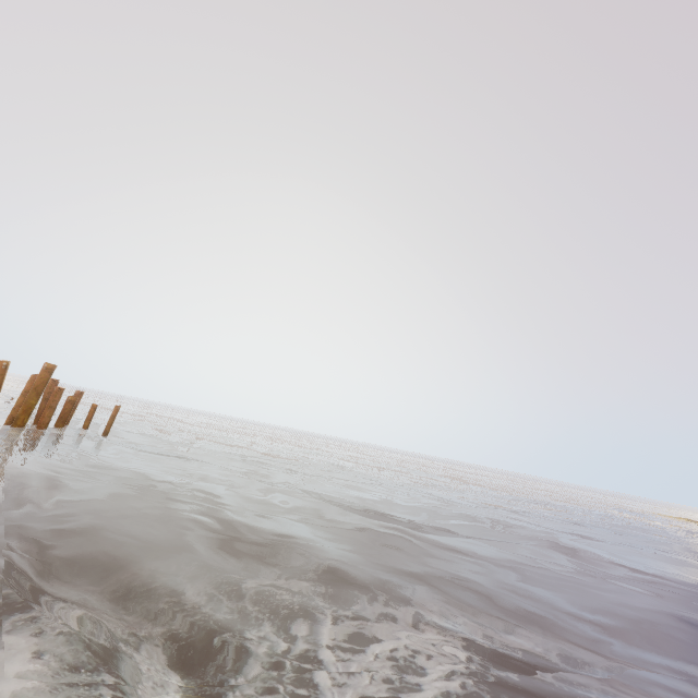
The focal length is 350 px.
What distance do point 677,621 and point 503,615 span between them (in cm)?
495

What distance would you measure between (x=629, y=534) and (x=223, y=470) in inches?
992

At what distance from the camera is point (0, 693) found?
2812mm

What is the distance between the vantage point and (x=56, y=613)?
391cm

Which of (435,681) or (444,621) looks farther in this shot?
(444,621)

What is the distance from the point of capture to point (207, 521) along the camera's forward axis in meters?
8.19

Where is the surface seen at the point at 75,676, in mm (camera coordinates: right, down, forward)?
(-2437, 2924, 3113)

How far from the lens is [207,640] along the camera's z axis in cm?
395

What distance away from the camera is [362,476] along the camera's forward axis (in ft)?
86.0

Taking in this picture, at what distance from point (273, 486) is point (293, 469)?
7.66m

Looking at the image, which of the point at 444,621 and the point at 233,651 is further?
the point at 444,621

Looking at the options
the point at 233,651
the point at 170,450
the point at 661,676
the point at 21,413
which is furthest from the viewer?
the point at 170,450

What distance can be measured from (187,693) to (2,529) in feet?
16.1

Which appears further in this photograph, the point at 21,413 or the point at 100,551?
the point at 21,413

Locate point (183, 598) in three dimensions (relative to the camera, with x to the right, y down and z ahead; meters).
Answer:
(-2.24, 3.38, 4.73)

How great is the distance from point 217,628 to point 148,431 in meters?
28.5

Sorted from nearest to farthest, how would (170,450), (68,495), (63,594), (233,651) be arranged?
(233,651) < (63,594) < (68,495) < (170,450)

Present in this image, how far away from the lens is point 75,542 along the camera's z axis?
227 inches

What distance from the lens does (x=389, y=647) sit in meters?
4.53

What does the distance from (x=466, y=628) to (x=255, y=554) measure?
3.89 meters

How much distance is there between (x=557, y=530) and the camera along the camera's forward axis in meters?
17.9

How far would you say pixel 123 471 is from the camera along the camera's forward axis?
11750mm

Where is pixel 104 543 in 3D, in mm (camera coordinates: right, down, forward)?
(-4160, 3308, 5930)
